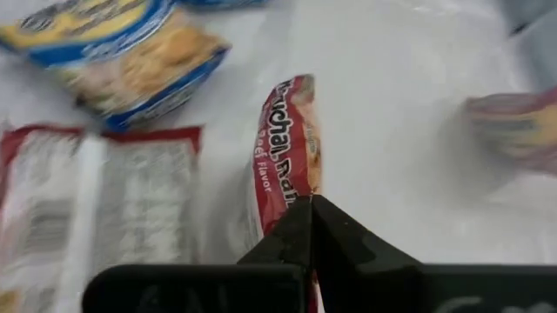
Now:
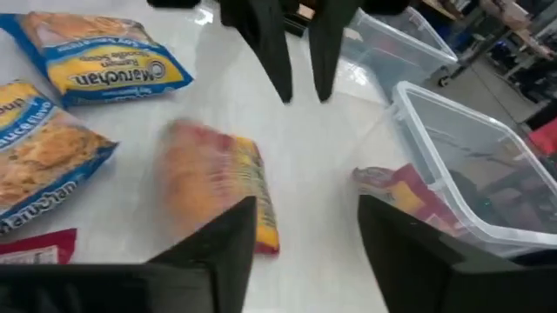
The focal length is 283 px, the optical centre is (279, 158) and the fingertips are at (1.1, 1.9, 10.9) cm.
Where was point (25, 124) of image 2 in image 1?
[151, 21]
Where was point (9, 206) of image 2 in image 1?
[147, 98]
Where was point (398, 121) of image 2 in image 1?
out of view
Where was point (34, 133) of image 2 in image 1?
[159, 30]
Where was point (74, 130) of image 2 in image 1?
[193, 29]
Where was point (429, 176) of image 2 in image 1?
out of view
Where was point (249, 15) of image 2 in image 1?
out of view
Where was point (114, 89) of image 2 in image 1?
out of view
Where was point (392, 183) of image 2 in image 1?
[538, 108]
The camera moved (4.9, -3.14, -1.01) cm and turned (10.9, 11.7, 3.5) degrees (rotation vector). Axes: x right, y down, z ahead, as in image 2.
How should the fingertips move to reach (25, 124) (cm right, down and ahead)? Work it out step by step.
In image 1: (151, 21)
Lens distortion: small
Corrected for the turn = (151, 21) rotated by (-10.9, -11.7, -3.5) degrees = (79, 80)
Shift in x = 79 - 25 = 54 px
Pixels from centre = 79 - 279 = -200 px
Depth = (focal length × move right - pixels from centre × move ahead) / shift = (283 × 4.9 - (-200) × (-1.01)) / 54 = (1386.7 - 202) / 54 = 1184.7 / 54 = 21.9 cm
Right of the camera ≈ -19.9 cm
Down from the camera ≈ -2.7 cm
From the fingertips = (right, down, depth) - fingertips = (-19.9, -2.7, 21.9) - (1.1, 1.9, 10.9) = (-21.0, -4.6, 11.0) cm
Is that point where the fingertips would close? no
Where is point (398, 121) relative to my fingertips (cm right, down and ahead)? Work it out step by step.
In image 1: out of view, so can't triangulate
Depth ≈ 29.6 cm
Right of the camera = (x - centre x) × depth / focal length = (398 - 279) × 29.6 / 283 = 12.4 cm
Down from the camera = (y - centre y) × depth / focal length = (121 - 158) × 29.6 / 283 = -3.9 cm
From the fingertips = (right, down, depth) - fingertips = (12.4, -3.9, 29.6) - (1.1, 1.9, 10.9) = (11.3, -5.8, 18.7) cm
Is that point where the fingertips would close? no
